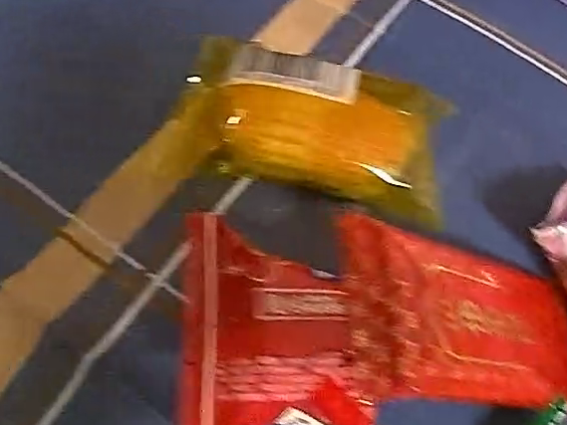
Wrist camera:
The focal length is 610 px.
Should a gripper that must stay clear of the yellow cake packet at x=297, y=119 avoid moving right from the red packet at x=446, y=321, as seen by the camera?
no
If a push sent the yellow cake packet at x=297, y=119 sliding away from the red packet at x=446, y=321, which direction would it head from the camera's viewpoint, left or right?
left
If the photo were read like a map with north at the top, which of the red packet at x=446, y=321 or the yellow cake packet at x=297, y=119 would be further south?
the red packet
